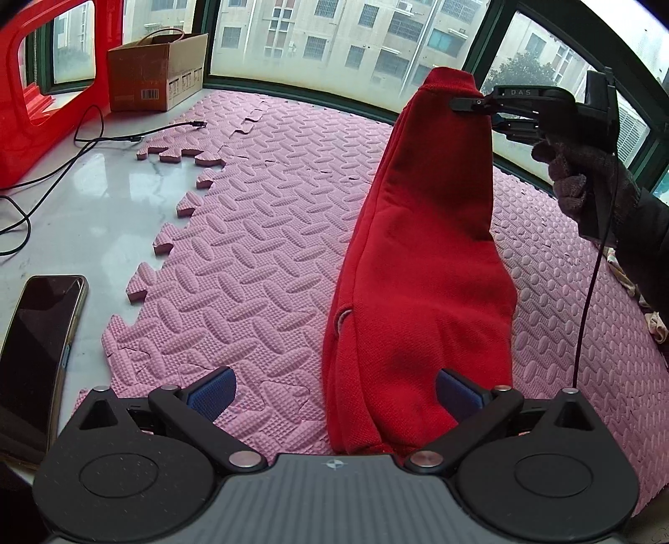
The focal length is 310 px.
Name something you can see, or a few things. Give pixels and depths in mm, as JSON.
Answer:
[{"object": "pink foam mat", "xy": [251, 234], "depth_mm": 281}]

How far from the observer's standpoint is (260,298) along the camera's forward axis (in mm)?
238

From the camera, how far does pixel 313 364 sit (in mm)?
214

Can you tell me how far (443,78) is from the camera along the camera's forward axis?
0.923 ft

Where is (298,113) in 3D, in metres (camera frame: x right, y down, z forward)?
(-0.070, -0.337, 0.503)

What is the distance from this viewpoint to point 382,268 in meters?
0.237

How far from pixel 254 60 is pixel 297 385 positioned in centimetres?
70.7

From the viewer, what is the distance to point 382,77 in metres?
0.564

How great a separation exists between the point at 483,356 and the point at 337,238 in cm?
17.8

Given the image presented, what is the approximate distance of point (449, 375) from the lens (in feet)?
0.431

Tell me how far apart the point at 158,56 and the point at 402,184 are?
1.603 ft

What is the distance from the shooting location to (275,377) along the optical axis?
7.93 inches

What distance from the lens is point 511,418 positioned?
7.6 cm

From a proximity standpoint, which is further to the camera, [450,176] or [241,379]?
[450,176]

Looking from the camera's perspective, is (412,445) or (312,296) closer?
(412,445)

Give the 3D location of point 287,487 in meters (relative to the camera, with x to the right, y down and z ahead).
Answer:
(-0.009, 0.037, 0.051)

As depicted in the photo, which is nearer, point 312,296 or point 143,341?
point 143,341

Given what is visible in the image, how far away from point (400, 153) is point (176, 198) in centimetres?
24.8
